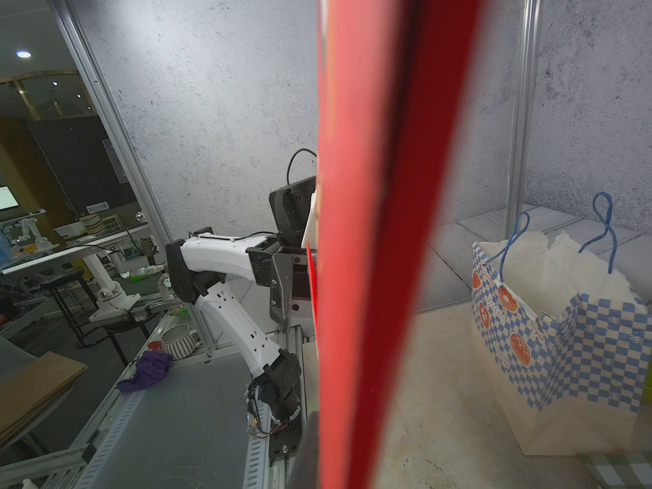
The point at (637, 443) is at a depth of 41.2 cm.
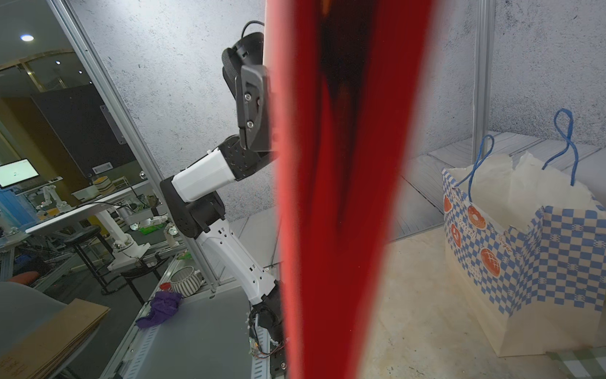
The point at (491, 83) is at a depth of 72.8 cm.
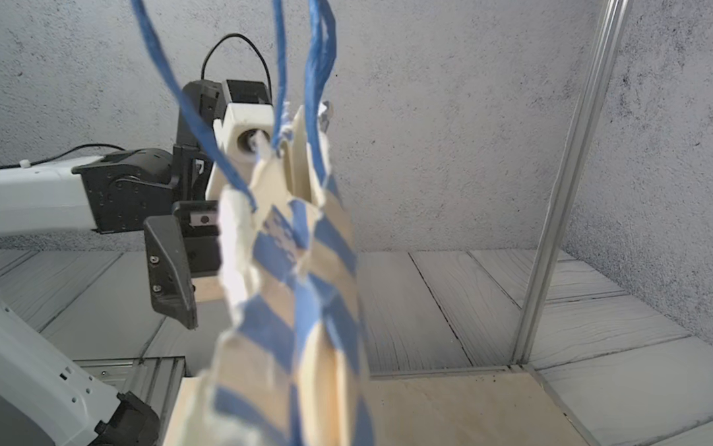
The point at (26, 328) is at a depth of 45.2 cm.
